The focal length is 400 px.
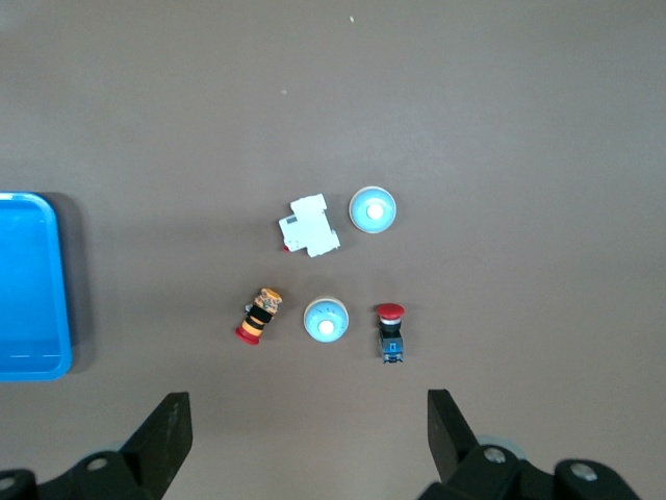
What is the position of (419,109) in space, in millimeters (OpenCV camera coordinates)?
(114, -191, 542)

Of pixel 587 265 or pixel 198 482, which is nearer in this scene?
pixel 587 265

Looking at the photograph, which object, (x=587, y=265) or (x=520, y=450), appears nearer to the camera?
(x=587, y=265)

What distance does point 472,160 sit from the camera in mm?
555

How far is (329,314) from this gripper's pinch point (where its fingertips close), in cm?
38.8

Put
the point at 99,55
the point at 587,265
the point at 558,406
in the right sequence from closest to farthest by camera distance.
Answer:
the point at 99,55 < the point at 587,265 < the point at 558,406

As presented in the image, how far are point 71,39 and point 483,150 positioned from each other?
1.851 feet

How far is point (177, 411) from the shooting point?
13.6 cm

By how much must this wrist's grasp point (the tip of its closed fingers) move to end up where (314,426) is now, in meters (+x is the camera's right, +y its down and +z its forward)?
(-0.021, 0.210, 0.455)

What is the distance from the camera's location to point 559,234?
0.575 metres

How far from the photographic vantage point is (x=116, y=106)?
1.748 ft

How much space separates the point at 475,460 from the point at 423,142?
498 millimetres

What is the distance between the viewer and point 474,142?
551 millimetres

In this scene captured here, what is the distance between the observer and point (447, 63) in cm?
53.3

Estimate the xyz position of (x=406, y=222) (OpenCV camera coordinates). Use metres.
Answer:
(0.100, -0.041, 0.568)

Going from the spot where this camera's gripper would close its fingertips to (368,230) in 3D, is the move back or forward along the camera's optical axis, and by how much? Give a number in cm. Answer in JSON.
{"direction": "forward", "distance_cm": 38.0}

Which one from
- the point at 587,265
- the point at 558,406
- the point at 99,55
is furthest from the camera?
the point at 558,406

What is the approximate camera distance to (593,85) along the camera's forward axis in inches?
21.29

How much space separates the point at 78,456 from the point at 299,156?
0.572m

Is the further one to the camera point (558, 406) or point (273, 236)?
point (558, 406)

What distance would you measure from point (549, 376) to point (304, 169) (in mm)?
484

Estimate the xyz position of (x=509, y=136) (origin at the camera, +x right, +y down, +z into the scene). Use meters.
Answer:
(0.239, -0.157, 0.550)

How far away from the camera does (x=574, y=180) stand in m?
0.562

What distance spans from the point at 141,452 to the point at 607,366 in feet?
2.283

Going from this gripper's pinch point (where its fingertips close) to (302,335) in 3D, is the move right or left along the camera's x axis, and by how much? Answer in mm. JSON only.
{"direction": "left", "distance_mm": 38}

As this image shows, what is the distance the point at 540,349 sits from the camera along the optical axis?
0.604 metres

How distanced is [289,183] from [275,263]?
0.113 m
